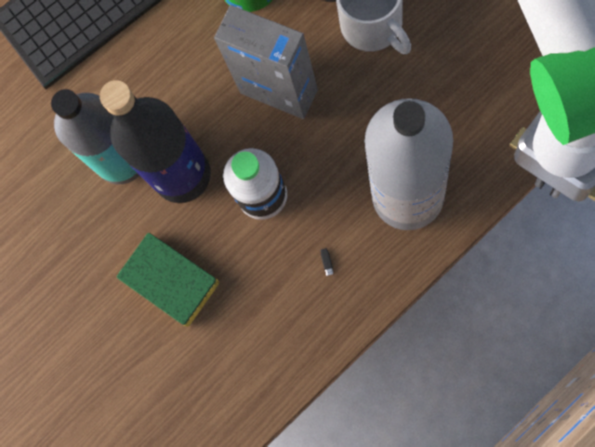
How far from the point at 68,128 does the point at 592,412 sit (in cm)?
67.1

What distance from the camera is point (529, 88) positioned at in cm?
125.4

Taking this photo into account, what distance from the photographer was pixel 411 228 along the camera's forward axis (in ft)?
4.019

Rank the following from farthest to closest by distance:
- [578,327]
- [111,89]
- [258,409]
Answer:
[578,327], [258,409], [111,89]

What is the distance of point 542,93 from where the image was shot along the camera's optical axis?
2.729ft

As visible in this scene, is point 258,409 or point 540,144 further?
point 258,409

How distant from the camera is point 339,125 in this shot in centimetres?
127.0

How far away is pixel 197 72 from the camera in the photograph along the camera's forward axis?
4.280 feet

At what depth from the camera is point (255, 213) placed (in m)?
1.224

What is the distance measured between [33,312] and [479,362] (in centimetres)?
99.1

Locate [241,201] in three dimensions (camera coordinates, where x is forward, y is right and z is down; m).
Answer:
(1.173, -0.065, -0.025)

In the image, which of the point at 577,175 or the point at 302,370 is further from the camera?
the point at 302,370

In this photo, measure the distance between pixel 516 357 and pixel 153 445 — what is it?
3.132ft

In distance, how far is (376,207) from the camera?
1.215m

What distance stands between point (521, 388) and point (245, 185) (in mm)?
1005

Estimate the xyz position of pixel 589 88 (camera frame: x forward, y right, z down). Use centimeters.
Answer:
(78.4, 22.7, -10.4)

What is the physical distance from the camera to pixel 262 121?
4.204ft

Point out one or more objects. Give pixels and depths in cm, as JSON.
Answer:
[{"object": "bottle", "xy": [408, 162], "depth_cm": 98.4}]
